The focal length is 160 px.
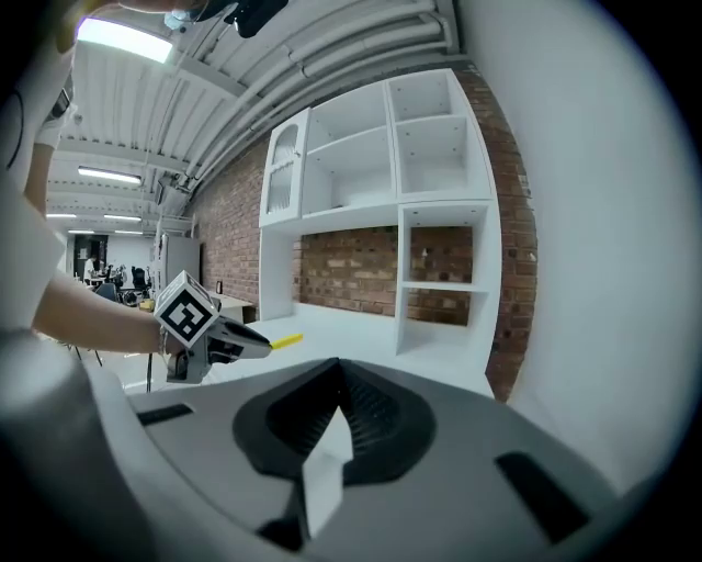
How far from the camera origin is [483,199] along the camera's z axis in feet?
1.181

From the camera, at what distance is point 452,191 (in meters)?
0.398

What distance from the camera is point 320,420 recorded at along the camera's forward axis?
83 millimetres

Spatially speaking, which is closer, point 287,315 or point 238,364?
point 238,364

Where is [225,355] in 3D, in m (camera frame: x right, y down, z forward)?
(-0.195, 0.122, 0.221)

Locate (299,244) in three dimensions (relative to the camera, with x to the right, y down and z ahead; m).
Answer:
(-0.303, -0.236, 1.064)

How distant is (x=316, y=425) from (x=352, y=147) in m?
0.834

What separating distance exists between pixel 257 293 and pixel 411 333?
122.5 cm

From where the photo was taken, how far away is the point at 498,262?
355 millimetres

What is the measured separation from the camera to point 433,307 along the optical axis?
708 millimetres

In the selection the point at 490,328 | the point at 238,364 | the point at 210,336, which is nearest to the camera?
the point at 210,336

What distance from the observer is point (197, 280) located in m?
1.970

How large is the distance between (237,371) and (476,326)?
75.5cm

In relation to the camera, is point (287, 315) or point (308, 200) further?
point (287, 315)

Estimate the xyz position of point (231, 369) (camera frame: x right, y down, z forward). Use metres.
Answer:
(-0.330, 0.260, 0.391)

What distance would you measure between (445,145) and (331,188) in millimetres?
596

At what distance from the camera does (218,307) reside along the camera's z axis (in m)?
0.245

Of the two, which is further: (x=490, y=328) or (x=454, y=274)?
(x=454, y=274)

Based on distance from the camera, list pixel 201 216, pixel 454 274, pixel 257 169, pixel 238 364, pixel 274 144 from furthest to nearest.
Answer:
1. pixel 201 216
2. pixel 257 169
3. pixel 274 144
4. pixel 454 274
5. pixel 238 364

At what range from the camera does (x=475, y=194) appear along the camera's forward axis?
1.206ft

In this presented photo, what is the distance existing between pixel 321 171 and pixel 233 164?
179.0 centimetres

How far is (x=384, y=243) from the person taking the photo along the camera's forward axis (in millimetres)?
803

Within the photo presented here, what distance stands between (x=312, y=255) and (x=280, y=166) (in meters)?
0.533
